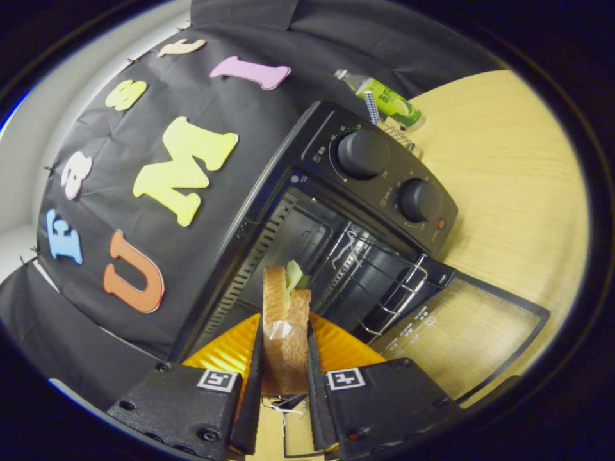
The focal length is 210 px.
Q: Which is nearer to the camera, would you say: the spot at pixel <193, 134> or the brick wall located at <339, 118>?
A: I don't see a brick wall.
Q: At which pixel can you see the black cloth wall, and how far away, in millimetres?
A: <138, 257>, 557 mm
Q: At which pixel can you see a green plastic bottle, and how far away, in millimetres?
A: <385, 100>, 280 mm
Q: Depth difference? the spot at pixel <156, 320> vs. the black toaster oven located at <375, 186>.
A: The distance from the camera to the spot at pixel <156, 320> minus the distance to the black toaster oven located at <375, 186> comes out to 439 mm.
